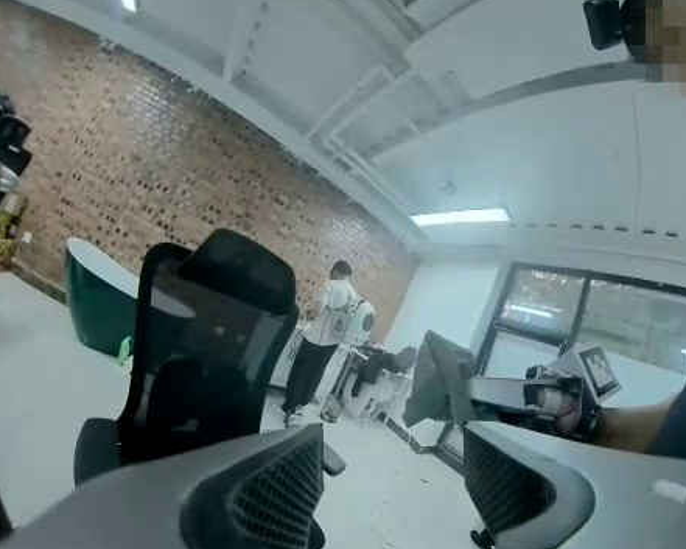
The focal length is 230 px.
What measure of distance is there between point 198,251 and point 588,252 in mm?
3277

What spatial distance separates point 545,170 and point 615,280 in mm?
1495

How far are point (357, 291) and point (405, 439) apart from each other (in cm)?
202.5

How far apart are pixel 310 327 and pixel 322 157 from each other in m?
1.95

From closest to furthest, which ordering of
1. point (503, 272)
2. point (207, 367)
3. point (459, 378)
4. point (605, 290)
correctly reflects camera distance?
point (459, 378) < point (207, 367) < point (605, 290) < point (503, 272)

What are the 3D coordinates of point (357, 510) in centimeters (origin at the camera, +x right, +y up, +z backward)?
(0.6, -149.4, -106.1)

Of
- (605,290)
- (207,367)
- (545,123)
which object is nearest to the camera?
(207,367)

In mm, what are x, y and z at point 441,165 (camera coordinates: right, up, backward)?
(982, 1192, -2292)

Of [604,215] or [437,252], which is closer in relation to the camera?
[604,215]

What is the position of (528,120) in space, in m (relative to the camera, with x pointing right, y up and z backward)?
(1.270, 1.221, -1.284)

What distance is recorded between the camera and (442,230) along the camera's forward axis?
10.710 feet

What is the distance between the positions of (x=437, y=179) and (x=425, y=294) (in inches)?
62.80

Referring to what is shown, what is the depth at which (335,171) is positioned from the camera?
2.84 m

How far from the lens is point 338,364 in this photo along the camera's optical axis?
104.99 inches

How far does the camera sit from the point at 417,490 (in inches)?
55.04

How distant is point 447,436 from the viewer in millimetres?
2202

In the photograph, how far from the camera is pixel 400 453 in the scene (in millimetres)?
2003

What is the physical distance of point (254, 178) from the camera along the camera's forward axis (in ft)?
8.29

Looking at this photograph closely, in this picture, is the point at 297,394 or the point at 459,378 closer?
the point at 459,378

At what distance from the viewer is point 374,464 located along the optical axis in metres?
1.68

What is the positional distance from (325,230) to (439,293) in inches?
68.08

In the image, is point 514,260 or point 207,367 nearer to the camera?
point 207,367

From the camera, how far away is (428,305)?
3.11 m
